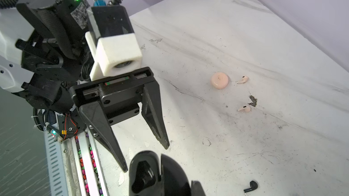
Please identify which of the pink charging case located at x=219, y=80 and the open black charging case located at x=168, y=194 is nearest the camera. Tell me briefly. Should be the open black charging case.
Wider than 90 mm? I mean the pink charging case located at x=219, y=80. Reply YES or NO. NO
